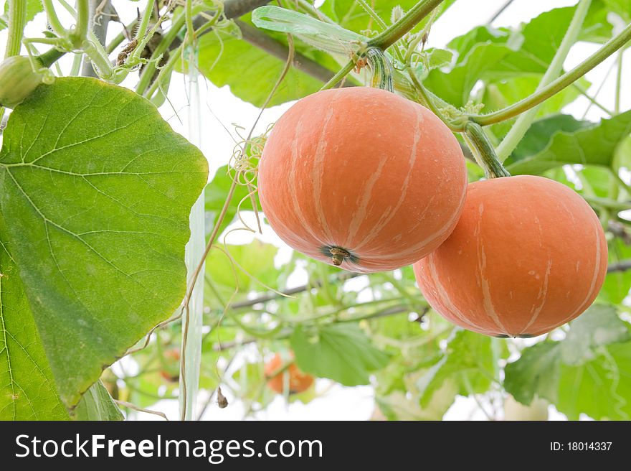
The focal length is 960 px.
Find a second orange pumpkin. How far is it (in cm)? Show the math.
Position in the image: (517, 258)
Endpoints: (427, 299), (599, 222)
Size in pixels = √((599 − 427)² + (299 − 222)²) = 188 px
Physical size ≈ 16.9 cm
Distance = focal length × physical size / size in pixels = 960 × 16.9 / 188 = 86.3 cm
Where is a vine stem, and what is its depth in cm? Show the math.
Position in the image: (217, 227)
Endpoints: (183, 417), (289, 35)
Size in pixels = √((289 − 183)² + (417 − 35)²) = 396 px
Physical size ≈ 39.1 cm
Distance = focal length × physical size / size in pixels = 960 × 39.1 / 396 = 94.8 cm
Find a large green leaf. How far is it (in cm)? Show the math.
Position in the image: (337, 353)
Endpoints: (291, 342), (386, 364)
Size in pixels = √((386 − 291)² + (364 − 342)²) = 98 px
Physical size ≈ 20.5 cm
Distance = focal length × physical size / size in pixels = 960 × 20.5 / 98 = 200.8 cm
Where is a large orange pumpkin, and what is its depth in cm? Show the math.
Position in the image: (361, 179)
Endpoints: (259, 164), (463, 194)
Size in pixels = √((463 − 259)² + (194 − 164)²) = 206 px
Physical size ≈ 17.4 cm
Distance = focal length × physical size / size in pixels = 960 × 17.4 / 206 = 81.1 cm
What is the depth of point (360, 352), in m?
2.027
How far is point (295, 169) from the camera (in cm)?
81.3
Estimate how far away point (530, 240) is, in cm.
84.9
